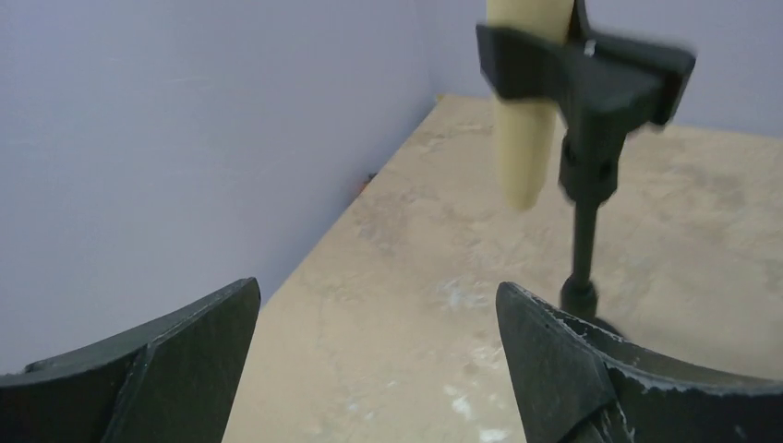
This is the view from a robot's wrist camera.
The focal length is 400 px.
From the camera's view, to sweep the cream microphone at (512, 163) away from the gripper, do you sweep to the right?
yes
Of two statements, 'the cream microphone at (512, 163) is left of the centre' and 'the cream microphone at (512, 163) is right of the centre', which is false, the first or the second?
the first
